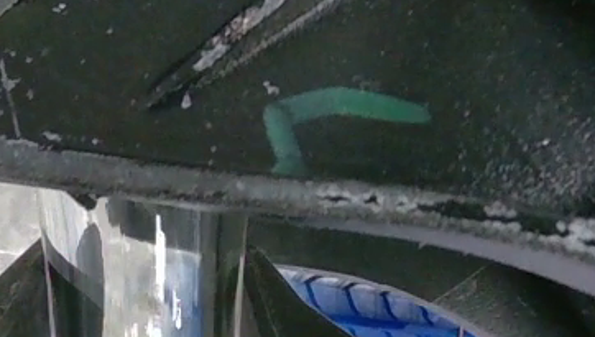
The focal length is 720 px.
what depth is the spot at pixel <245, 51> at
Use a full sentence. The depth of the spot at pixel <245, 51> is 8.2 centimetres.
Which has the larger depth value, the spot at pixel <383, 276> or the spot at pixel <370, 143>? Use a full sentence. Comparing the spot at pixel <383, 276> with the spot at pixel <370, 143>, the object at greater depth is the spot at pixel <383, 276>.
How much is the distance from the spot at pixel <12, 239> to the spot at pixel <137, 23>? Use a full sentence. The distance of the spot at pixel <12, 239> from the spot at pixel <137, 23> is about 31.1 centimetres.
How far does the camera sit from the spot at pixel <12, 239>? Use a full sentence. The spot at pixel <12, 239> is at a depth of 35.8 centimetres.
If you measured from the camera, would the spot at pixel <137, 23> or the spot at pixel <553, 326> be closer? Use a full sentence. Between the spot at pixel <553, 326> and the spot at pixel <137, 23>, the nearer to the camera turns out to be the spot at pixel <137, 23>.
Let me know the depth of the spot at pixel <133, 175>. Use a full sentence. The estimated depth of the spot at pixel <133, 175> from the camera is 7.9 centimetres.
